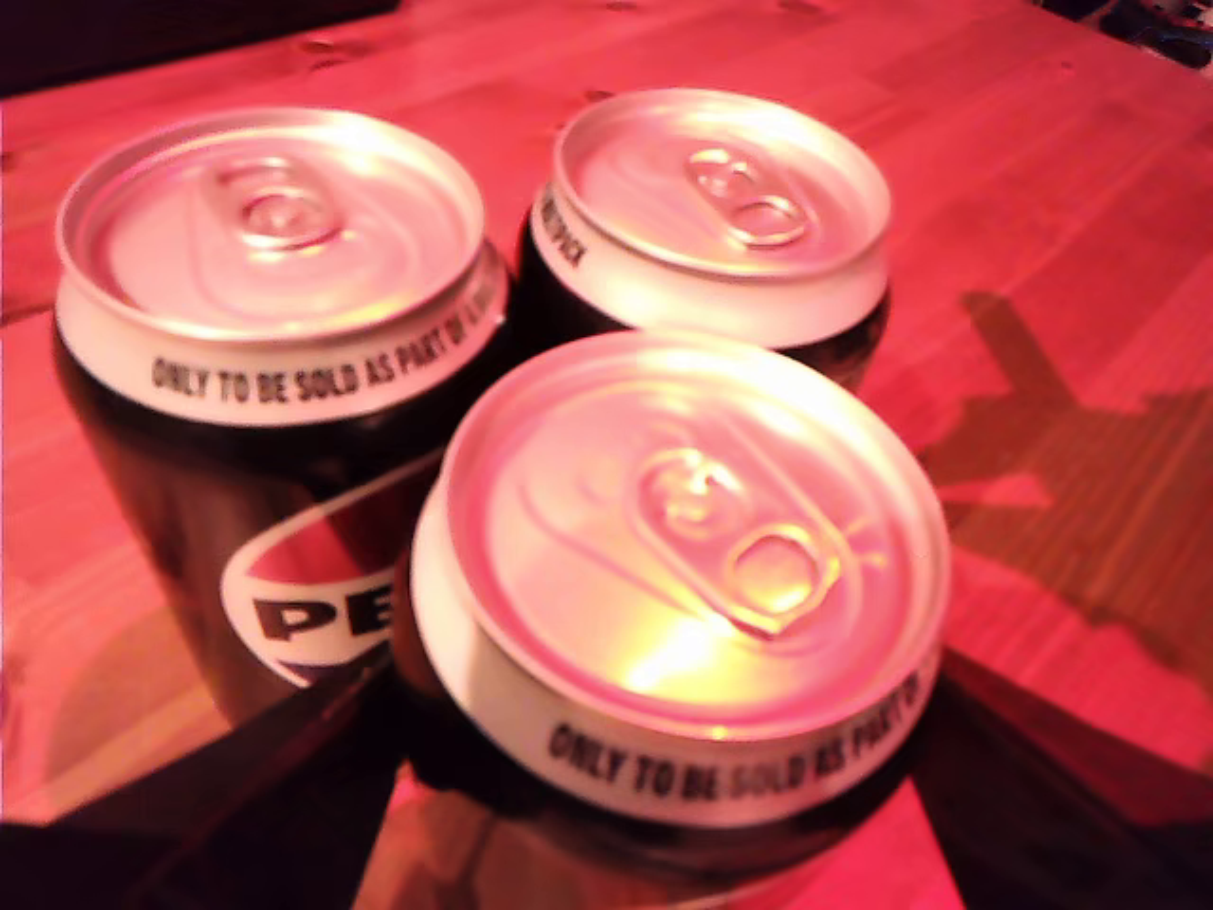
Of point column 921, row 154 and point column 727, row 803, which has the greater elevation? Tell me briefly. Of point column 921, row 154 and point column 727, row 803, point column 727, row 803 is higher.
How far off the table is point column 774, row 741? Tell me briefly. Point column 774, row 741 is 113 millimeters above the table.
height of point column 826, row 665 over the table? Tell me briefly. Relative to the table, the height of point column 826, row 665 is 113 millimeters.
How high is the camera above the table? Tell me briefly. The camera is 182 millimeters above the table.
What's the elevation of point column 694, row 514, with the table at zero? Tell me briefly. Relative to the table, the height of point column 694, row 514 is 115 millimeters.
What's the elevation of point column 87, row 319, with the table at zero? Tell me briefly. Measured up from the table, point column 87, row 319 is at 108 millimeters.
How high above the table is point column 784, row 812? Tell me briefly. Measured up from the table, point column 784, row 812 is at 106 millimeters.
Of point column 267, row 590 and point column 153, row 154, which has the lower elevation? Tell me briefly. Of point column 267, row 590 and point column 153, row 154, point column 267, row 590 is lower.
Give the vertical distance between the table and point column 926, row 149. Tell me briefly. Relative to the table, the height of point column 926, row 149 is 0 millimeters.
